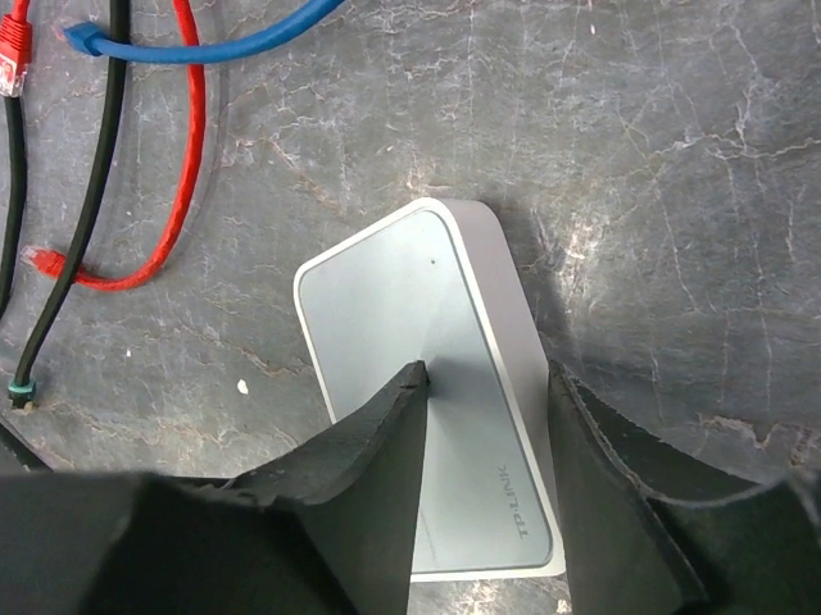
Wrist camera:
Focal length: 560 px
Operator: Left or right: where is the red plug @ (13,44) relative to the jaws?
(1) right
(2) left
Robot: (2)
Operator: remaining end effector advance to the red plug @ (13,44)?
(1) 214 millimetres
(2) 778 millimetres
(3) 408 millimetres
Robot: (1)
